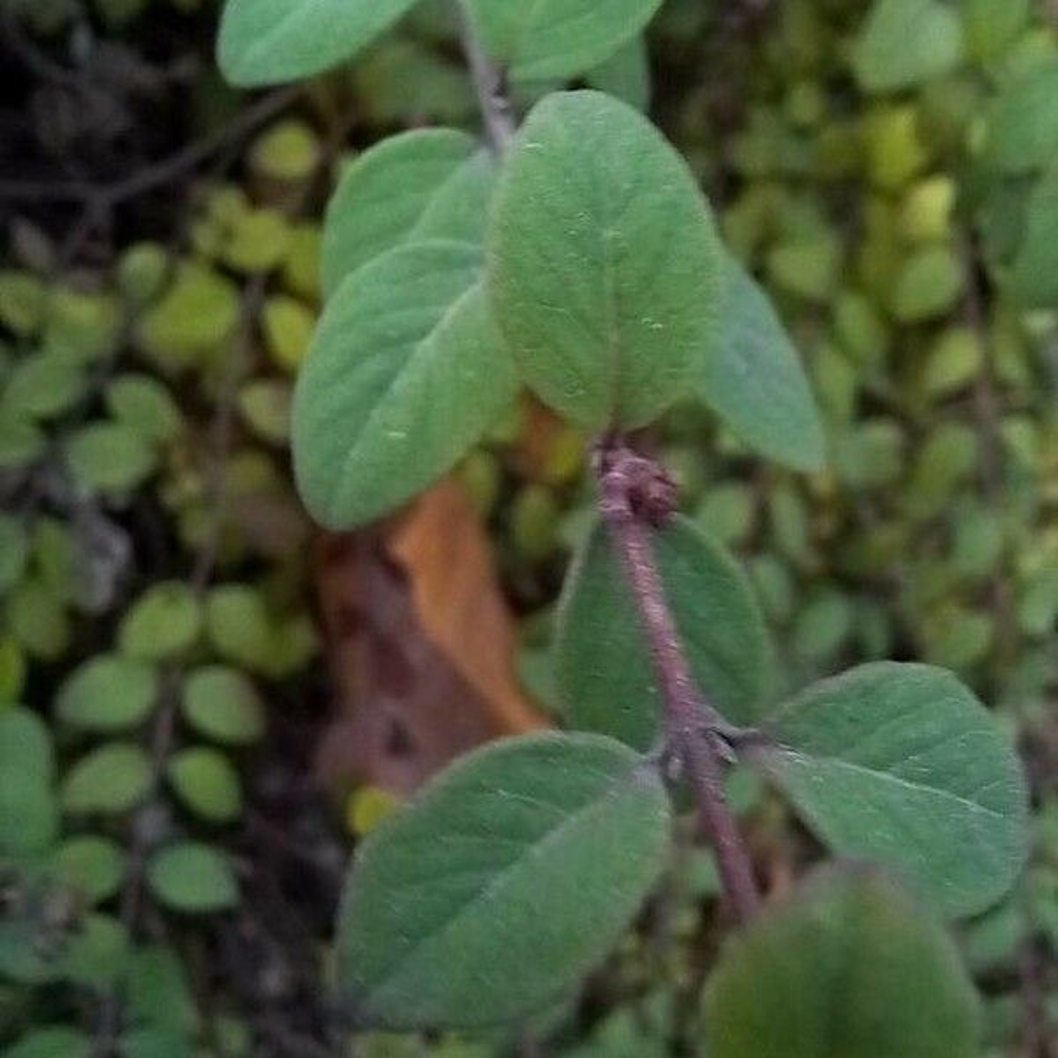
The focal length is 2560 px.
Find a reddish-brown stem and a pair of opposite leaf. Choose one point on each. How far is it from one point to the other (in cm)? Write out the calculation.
Reddish-brown stem: pixel (672, 669), depth ≈ 21.1 cm
Pair of opposite leaf: pixel (607, 845), depth ≈ 21.4 cm
Difference in the image plane ≈ 1.6 cm
Depth difference = 21.4 − 21.1 = 0.3 cm
Straight-line distance = √(difference in the image plane² + depth difference²) = √(1.6² + 0.3²) = 1.6 cm
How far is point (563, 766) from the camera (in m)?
0.219
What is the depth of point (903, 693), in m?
0.227
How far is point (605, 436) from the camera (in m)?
0.232
